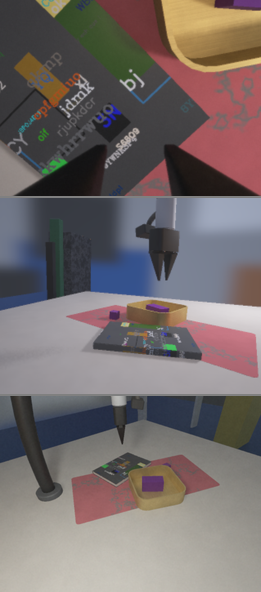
Operator: So how far away from us is the spot at (154, 20) in this picture?
A) 7cm B) 24cm C) 46cm D) 13cm
Robot: B
Operator: So how far away from us is the spot at (26, 103) in this picture?
A) 7cm B) 24cm C) 11cm D) 16cm
Robot: B
Operator: So how far away from us is the book at (58, 74) in this picture?
A) 24cm B) 16cm C) 51cm D) 35cm
Robot: A
Operator: So how far away from us is the spot at (13, 125) in this picture?
A) 25cm B) 51cm C) 12cm
Robot: A
Operator: So how far away from us is the spot at (214, 133) in this picture?
A) 13cm B) 27cm
Robot: B
Operator: How far would I have to move to get from the spot at (214, 133) to the book at (58, 74) in a straight line?
A) 42cm B) 69cm C) 26cm D) 16cm
Robot: D
Operator: How far is the spot at (13, 125) from the spot at (154, 20)?
A) 16cm B) 10cm
Robot: A
